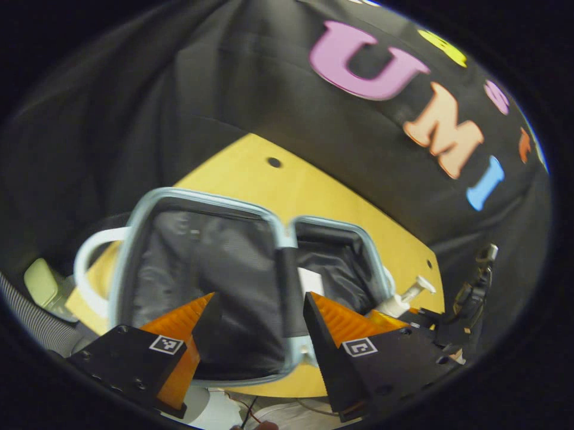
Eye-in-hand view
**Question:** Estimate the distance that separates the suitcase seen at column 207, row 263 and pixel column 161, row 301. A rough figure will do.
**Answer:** about 4 in

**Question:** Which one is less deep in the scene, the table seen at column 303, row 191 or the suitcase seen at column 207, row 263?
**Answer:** the suitcase

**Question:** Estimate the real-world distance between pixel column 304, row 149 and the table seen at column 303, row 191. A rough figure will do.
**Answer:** about 7 in

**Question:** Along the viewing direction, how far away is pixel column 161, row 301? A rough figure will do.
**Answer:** about 7 in

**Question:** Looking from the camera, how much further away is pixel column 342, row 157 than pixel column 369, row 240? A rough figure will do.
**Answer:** about 8 in

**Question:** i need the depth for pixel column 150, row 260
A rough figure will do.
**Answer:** about 8 in

